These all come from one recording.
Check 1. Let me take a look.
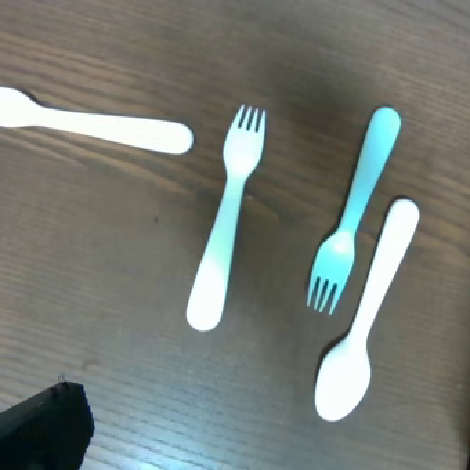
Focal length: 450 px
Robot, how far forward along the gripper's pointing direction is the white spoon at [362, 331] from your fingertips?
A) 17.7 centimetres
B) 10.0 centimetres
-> A)
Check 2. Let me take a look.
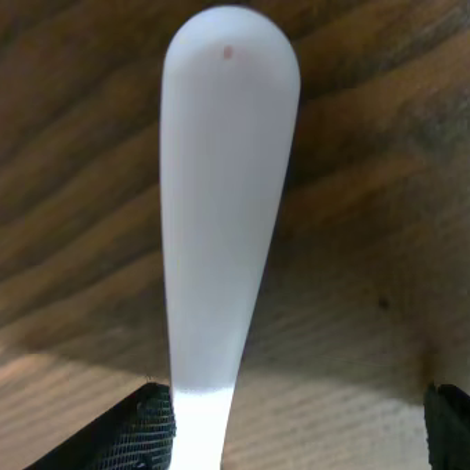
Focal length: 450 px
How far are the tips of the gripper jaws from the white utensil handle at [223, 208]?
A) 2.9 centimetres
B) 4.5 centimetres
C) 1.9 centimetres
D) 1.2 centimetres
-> B)
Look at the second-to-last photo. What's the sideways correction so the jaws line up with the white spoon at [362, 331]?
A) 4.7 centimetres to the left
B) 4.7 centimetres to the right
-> B)
